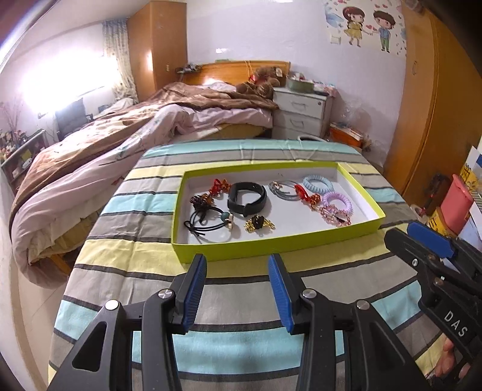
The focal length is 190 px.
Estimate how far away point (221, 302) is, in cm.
16.4
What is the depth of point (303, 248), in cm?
21.0
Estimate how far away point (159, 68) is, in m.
1.631
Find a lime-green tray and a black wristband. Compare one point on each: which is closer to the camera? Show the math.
Lime-green tray: pixel (258, 246), depth ≈ 18.8 cm
Black wristband: pixel (253, 208), depth ≈ 24.1 cm
Depths: 18.8 < 24.1
Closer: lime-green tray
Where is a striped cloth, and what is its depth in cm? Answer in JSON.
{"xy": [238, 346], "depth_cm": 13.0}
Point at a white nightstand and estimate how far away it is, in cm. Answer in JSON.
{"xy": [302, 113], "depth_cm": 112.8}
